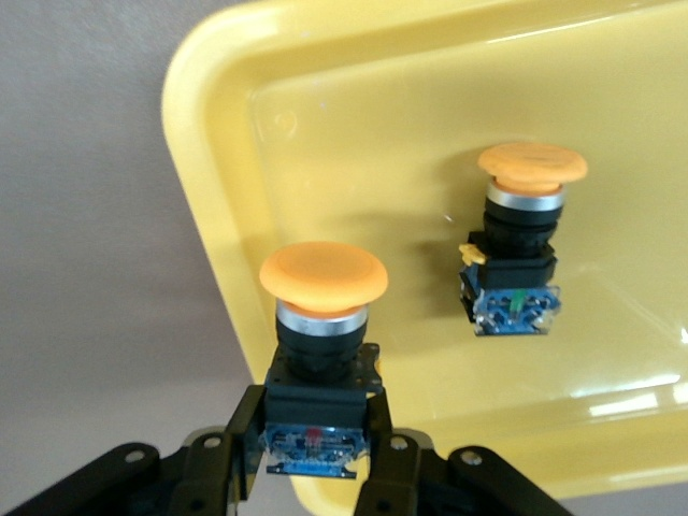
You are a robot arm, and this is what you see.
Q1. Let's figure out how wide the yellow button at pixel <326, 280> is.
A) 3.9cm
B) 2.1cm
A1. A) 3.9cm

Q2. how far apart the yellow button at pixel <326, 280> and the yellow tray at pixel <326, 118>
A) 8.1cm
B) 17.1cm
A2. A) 8.1cm

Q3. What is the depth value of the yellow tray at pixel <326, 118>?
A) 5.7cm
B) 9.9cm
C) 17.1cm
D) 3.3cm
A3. C) 17.1cm

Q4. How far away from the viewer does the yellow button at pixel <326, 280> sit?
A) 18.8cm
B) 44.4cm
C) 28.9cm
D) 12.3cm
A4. D) 12.3cm

